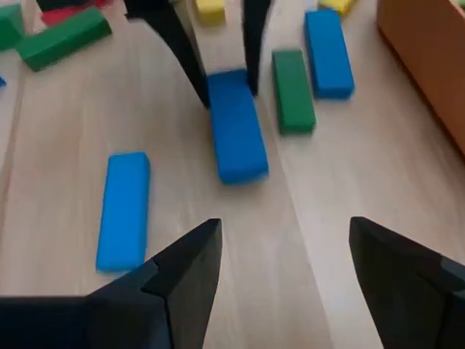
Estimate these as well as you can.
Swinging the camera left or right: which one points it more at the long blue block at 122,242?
Left.

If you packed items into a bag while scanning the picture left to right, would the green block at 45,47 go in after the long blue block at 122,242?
No.

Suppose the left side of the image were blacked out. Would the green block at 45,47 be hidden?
Yes.

